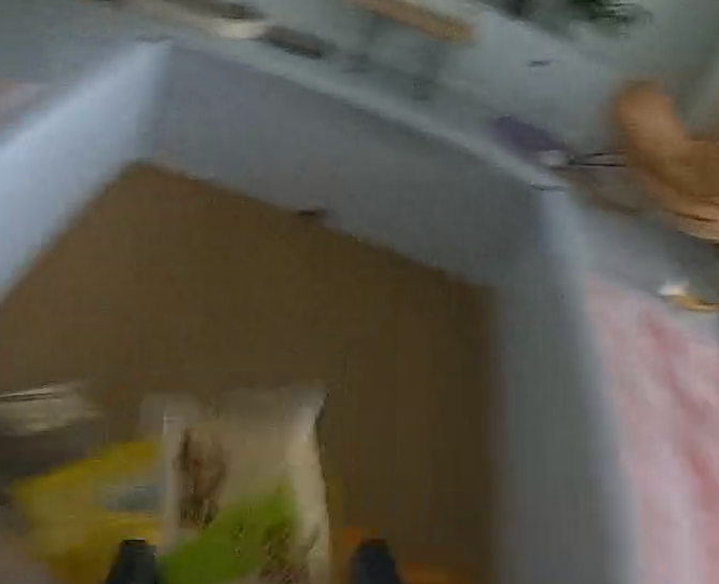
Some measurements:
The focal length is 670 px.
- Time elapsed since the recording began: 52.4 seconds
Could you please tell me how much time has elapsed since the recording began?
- The elapsed time is 52.4 seconds.
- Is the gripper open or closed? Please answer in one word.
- Open
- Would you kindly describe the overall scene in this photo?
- This is a blurry view into a large open box with pale walls and a brown bottom. A few packages lie inside it near the lower left, and two dark gripper tips show at the bottom edge. Various out-of-focus items can be seen on the surface around the box.
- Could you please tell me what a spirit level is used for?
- Checking whether a surface is level
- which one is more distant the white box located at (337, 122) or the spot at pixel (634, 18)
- the spot at pixel (634, 18)
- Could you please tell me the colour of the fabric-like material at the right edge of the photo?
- It is pink with some whitish areas.
